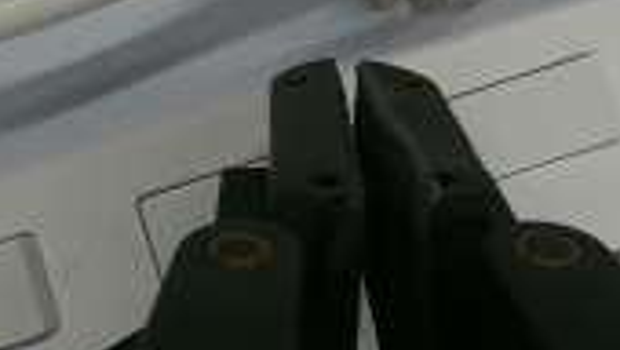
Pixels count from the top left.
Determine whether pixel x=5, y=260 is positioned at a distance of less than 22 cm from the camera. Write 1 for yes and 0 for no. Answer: 1
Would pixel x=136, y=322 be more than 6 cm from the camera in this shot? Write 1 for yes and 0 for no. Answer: 1
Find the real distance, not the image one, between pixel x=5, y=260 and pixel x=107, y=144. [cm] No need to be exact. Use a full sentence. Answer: The distance from pixel x=5, y=260 to pixel x=107, y=144 is 2 cm.
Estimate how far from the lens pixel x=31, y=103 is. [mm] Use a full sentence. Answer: Measured from the camera, pixel x=31, y=103 is 134 mm away.
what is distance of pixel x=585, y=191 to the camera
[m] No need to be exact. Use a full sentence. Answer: The distance from the camera to pixel x=585, y=191 is 0.12 m.
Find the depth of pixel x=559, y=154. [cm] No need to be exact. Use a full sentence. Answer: The estimated depth of pixel x=559, y=154 from the camera is 12 cm.
